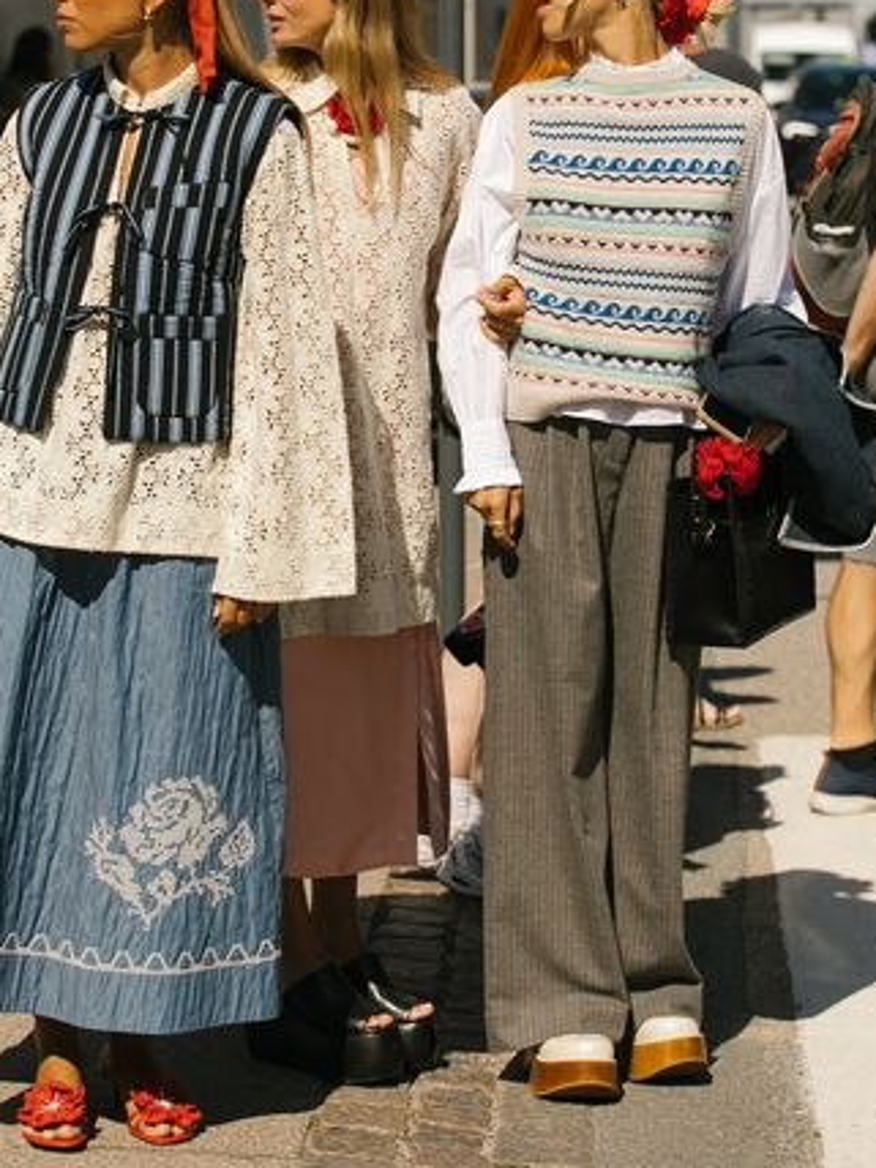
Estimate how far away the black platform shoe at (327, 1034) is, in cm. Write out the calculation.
Edge pixels: (248, 1041), (403, 1042)
Real size parallel to the image plane ≈ 24.9 cm
Size in pixels = √((403 - 248)² + (1042 - 1041)²) = 155 px
Focal length ≈ 3120 px
Distance from the camera = focal length × real size / size in pixels = 3120 × 24.9 / 155 = 501.2 cm
